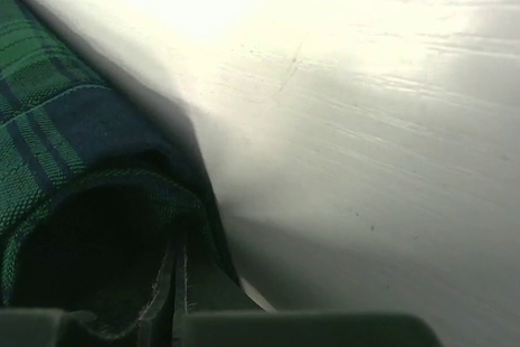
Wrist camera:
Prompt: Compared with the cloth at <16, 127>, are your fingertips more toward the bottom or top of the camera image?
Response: bottom

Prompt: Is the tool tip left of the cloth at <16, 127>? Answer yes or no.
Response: no

